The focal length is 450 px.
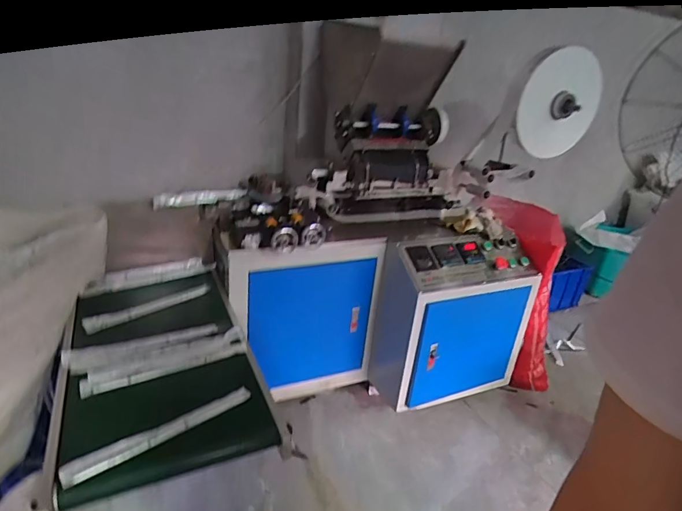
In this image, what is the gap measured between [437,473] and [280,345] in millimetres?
563

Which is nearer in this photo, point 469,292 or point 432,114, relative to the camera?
point 469,292

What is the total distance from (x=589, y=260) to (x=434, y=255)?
1.323 metres

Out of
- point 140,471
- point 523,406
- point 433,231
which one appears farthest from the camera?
point 523,406

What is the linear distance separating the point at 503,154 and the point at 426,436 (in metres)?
0.991

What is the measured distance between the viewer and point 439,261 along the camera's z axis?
47.12 inches

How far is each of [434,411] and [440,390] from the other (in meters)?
0.182

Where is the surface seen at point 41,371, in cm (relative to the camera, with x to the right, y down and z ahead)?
(-54.2, 21.1, 81.1)

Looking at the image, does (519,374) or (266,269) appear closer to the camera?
(266,269)

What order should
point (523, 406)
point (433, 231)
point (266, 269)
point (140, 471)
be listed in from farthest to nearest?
point (523, 406) > point (433, 231) > point (266, 269) > point (140, 471)

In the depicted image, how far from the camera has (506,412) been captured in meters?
1.466

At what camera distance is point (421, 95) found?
4.034ft

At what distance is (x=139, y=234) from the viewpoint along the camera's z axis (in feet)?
3.650

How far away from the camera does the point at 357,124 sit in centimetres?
123.9

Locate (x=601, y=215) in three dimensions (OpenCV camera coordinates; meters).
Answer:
(1.252, -0.193, 2.151)

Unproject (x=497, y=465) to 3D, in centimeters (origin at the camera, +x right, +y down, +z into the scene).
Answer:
(43.7, 58.3, 124.6)

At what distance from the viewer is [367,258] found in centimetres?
119.9

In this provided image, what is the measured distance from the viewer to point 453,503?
3.777 feet

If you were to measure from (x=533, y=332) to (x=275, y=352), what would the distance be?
81.7 centimetres

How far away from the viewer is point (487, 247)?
1281 millimetres

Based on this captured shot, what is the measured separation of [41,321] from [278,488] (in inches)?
20.57

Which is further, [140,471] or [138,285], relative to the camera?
[138,285]

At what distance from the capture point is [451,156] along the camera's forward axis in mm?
1443
